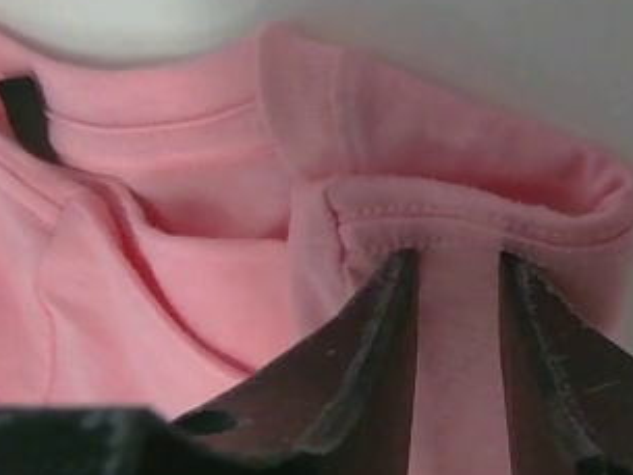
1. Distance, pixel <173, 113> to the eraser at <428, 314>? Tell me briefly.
I can't answer that: there isn't an eraser in the photo.
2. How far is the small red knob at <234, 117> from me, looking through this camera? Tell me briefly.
No small red knob in view, so I can't say.
